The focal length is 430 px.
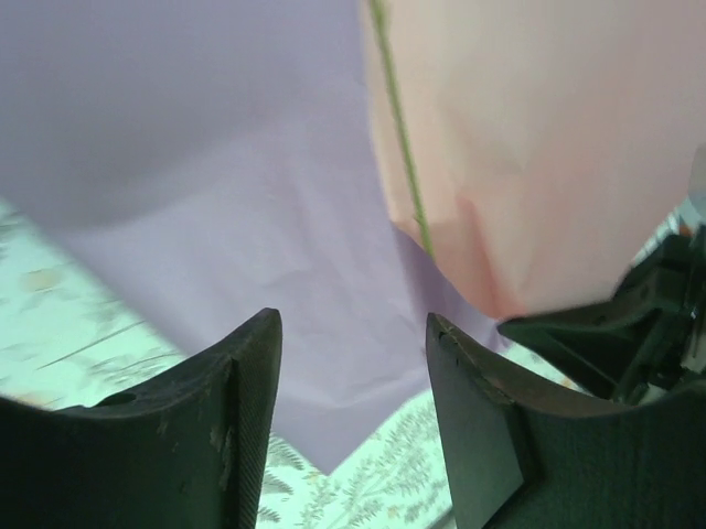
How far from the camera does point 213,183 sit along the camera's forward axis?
0.749 feet

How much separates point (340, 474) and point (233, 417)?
25.4 cm

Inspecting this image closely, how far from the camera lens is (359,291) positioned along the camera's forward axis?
11.62 inches

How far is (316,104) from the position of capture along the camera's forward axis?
254 mm

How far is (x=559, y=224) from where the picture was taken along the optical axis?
0.850 ft

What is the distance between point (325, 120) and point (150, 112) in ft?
0.32

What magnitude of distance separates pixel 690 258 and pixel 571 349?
8.2cm

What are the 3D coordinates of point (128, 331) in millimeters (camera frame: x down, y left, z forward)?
(34, 112, 218)

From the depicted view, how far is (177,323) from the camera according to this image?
0.756 feet

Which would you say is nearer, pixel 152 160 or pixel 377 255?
pixel 152 160

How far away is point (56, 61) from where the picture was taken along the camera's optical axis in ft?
0.60

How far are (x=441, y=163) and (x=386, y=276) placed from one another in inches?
3.68

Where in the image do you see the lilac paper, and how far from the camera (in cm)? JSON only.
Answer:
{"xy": [221, 165], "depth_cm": 22.9}

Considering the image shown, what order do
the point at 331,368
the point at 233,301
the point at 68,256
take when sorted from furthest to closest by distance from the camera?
1. the point at 331,368
2. the point at 233,301
3. the point at 68,256

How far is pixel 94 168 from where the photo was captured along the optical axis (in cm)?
19.7

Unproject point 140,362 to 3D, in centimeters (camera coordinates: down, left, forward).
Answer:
(5.1, 10.9, 22.4)

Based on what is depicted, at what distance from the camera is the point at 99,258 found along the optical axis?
0.672ft
